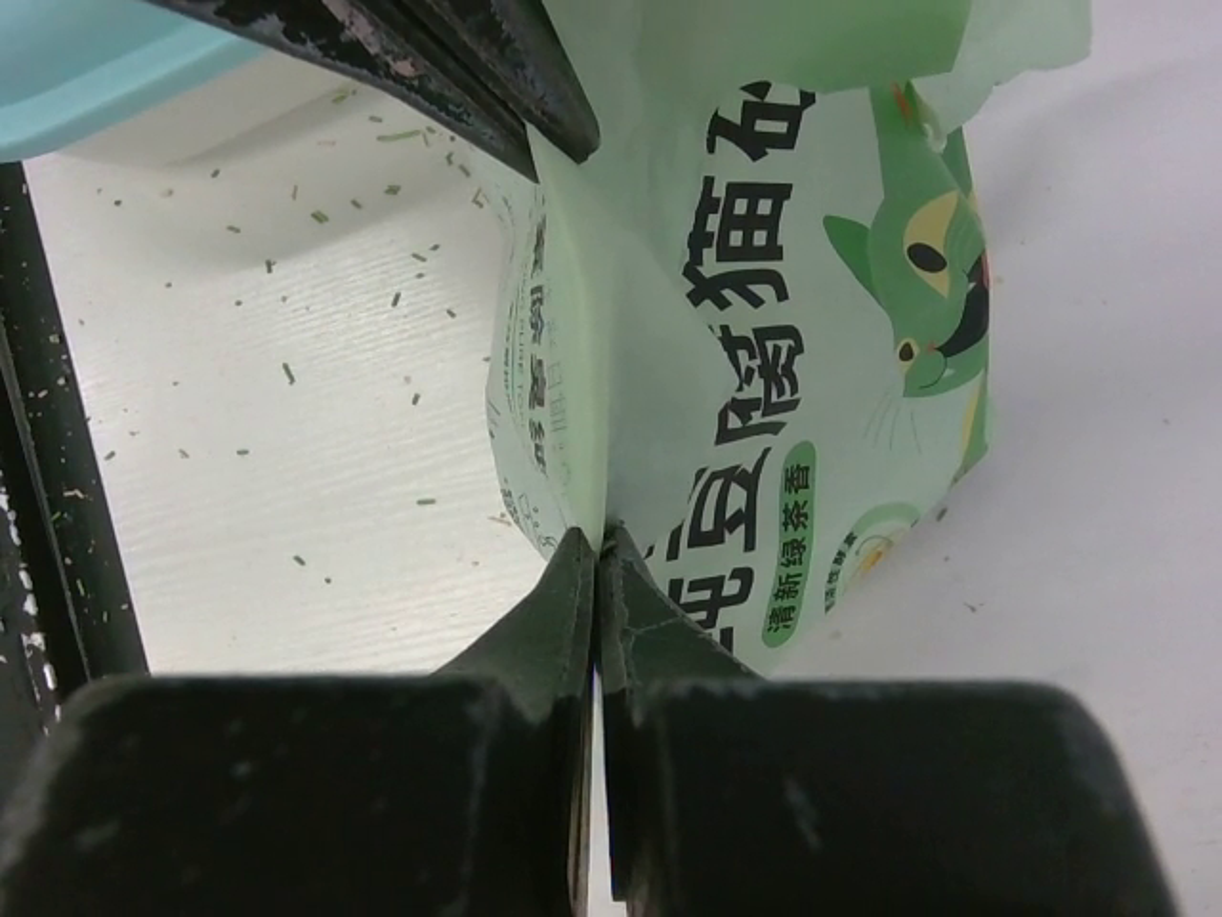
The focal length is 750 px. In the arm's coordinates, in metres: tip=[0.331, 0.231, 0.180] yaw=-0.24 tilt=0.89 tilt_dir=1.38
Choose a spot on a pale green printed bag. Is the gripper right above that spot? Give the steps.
Pale green printed bag: at (753, 209)
Where the gripper would land: (628, 498)
Gap right in the image ≈ 0.030 m
Gap up in the image ≈ 0.066 m
Image right, in the arm's axes = (cos(yaw), sin(yaw)) = (cos(-0.24), sin(-0.24)) = (0.971, -0.238)
Image up, in the arm's axes = (-sin(yaw), cos(yaw)) = (0.238, 0.971)
Move = gap right × image right + gap up × image up = 0.030 × (0.971, -0.238) + 0.066 × (0.238, 0.971) = (0.045, 0.057) m
Target = tip + move = (0.331, 0.231) + (0.045, 0.057) = (0.376, 0.288) m
Distance to move = √(0.045² + 0.057²) = 0.073 m
Lined up (within 0.02 m)? 0.073 ≥ 0.02, so no
